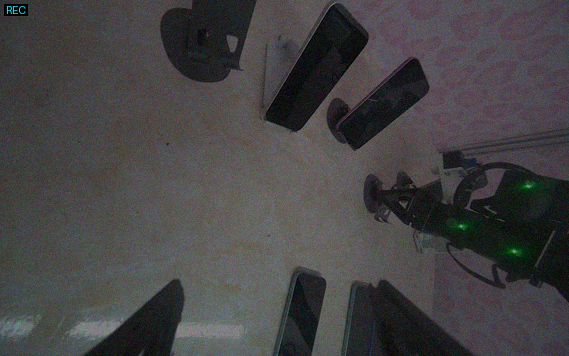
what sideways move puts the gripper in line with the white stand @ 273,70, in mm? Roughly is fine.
2 millimetres left

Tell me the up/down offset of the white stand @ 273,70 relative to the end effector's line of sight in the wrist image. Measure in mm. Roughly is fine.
88 millimetres up

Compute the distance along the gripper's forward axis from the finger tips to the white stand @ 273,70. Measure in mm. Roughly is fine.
281 millimetres

